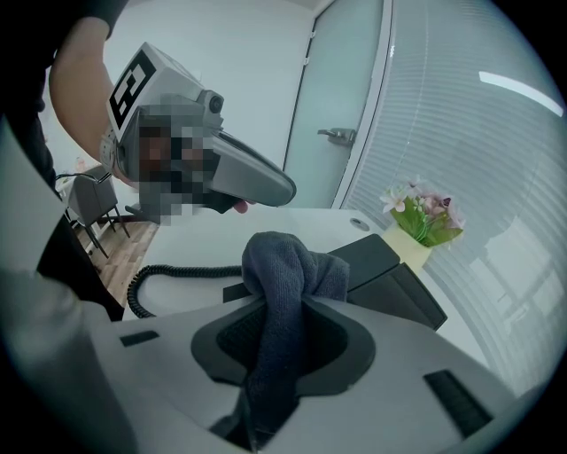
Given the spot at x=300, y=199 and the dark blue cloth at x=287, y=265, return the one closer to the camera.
The closer one is the dark blue cloth at x=287, y=265.
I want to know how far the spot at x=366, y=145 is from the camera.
That's 42.8 cm.
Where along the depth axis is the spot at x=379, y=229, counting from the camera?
Looks like 38.3 cm.
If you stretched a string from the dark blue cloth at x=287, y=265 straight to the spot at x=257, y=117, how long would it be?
~138.6 cm
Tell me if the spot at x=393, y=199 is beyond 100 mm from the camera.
Yes
